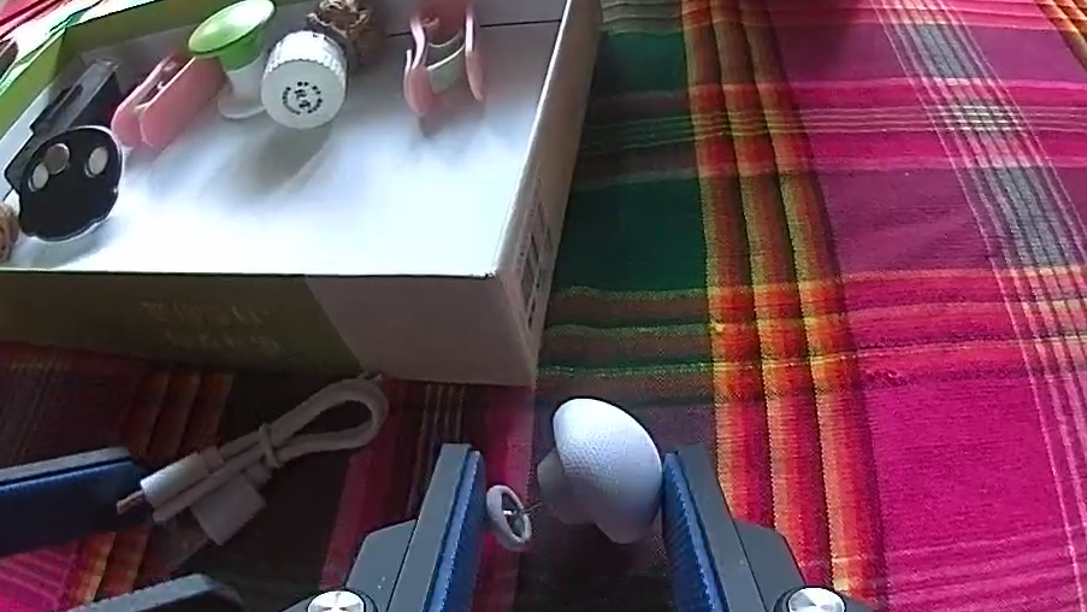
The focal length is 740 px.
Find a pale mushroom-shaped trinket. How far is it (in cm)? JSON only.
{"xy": [602, 468], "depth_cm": 11.2}
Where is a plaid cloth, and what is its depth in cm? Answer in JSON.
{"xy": [993, 317], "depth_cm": 14.4}
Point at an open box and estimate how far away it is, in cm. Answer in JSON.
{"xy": [403, 317], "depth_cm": 13.6}
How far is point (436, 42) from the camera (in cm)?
22.4
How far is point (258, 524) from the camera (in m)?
0.14
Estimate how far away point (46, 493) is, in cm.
11.6
